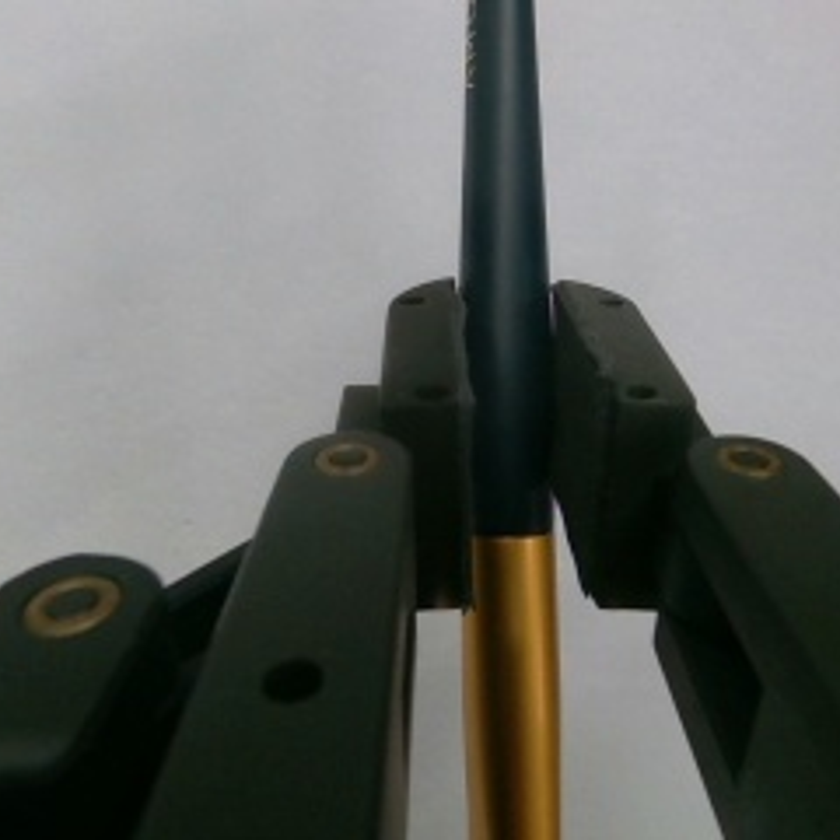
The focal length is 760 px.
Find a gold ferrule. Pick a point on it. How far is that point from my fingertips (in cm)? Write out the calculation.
Where the fingertips would meet: at (495, 387), depth ≈ 10.8 cm
Gold ferrule: at (509, 631), depth ≈ 9.9 cm
Forward = object depth − fingertip depth = 9.9 − 10.8 = -0.9 cm
Right of the fingertips ≈ 0.1 cm
Down from the fingertips ≈ 3.2 cm
Total distance = √(forward² + right² + down²) = √((-0.9)² + 0.1² + 3.2²) = 3.3 cm
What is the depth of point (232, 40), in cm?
20.6
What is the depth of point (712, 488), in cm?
7.5
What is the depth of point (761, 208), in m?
0.22
